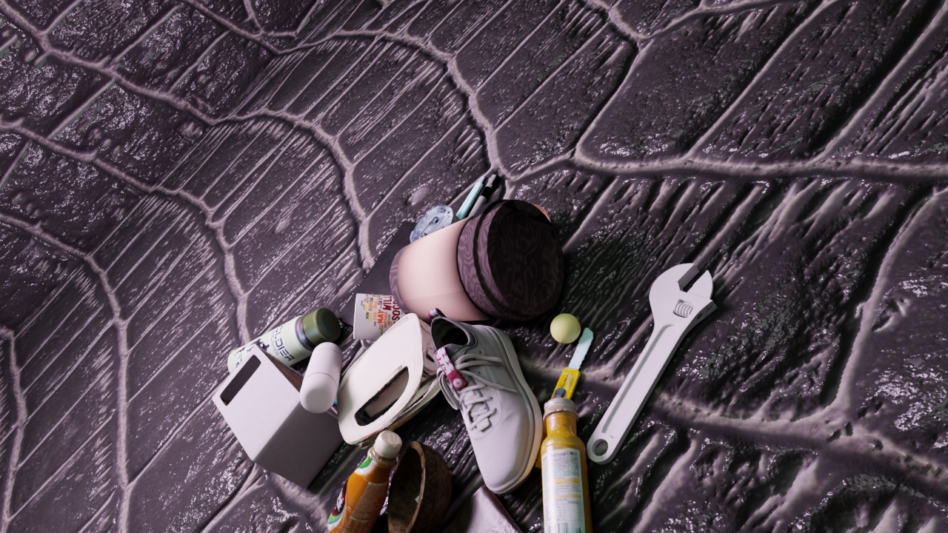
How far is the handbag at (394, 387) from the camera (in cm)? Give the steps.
Opposite edges: (339, 430), (434, 343)
Actual span parallel to the image plane ≈ 18.5 cm
Span in the image = √((434 - 339)² + (430 - 343)²) = 129 px
Focal length ≈ 680 px
Distance from the camera = focal length · actual span / span in the image = 680 · 18.5 / 129 = 97.5 cm
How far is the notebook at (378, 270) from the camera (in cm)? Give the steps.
Opposite edges: (414, 223), (344, 322)
Actual span parallel to the image plane ≈ 22.2 cm
Span in the image = √((414 - 344)² + (322 - 223)²) = 121 px
Distance from the camera = focal length · actual span / span in the image = 680 · 22.2 / 121 = 124.8 cm
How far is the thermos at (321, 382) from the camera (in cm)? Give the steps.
Opposite edges: (327, 342), (315, 413)
Actual span parallel to the image plane ≈ 11.2 cm
Span in the image = √((327 - 315)² + (413 - 342)²) = 72 px
Distance from the camera = focal length · actual span / span in the image = 680 · 11.2 / 72 = 105.8 cm
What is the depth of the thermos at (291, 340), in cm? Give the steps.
Opposite edges: (229, 371), (336, 315)
Actual span parallel to the image plane ≈ 22.4 cm
Span in the image = √((336 - 229)² + (371 - 315)²) = 121 px
Distance from the camera = focal length · actual span / span in the image = 680 · 22.4 / 121 = 125.9 cm
